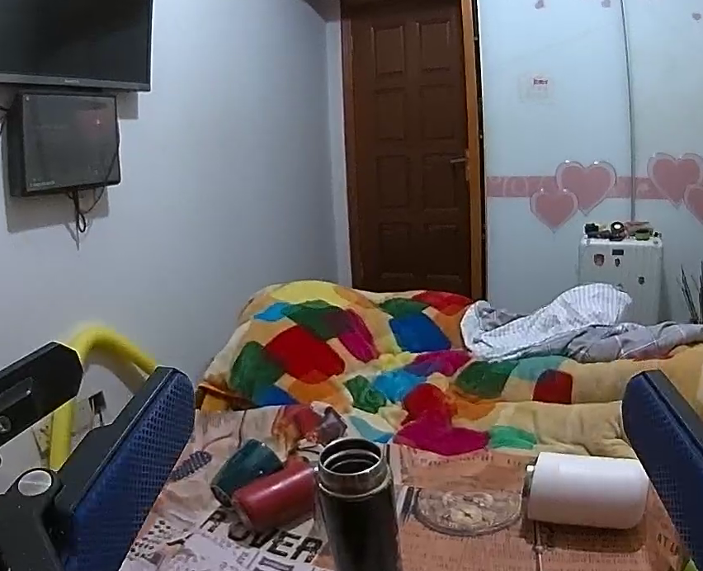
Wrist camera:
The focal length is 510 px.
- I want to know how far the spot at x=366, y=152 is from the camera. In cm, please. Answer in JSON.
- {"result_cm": 314.2}
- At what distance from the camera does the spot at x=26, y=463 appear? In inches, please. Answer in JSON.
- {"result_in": 49.8}
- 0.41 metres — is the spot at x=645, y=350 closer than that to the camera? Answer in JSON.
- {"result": false}
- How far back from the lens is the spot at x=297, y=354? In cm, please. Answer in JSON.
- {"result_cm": 110.2}
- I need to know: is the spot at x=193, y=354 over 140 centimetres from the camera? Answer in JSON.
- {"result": true}
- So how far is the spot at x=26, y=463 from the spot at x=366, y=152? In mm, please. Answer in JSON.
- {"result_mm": 2583}
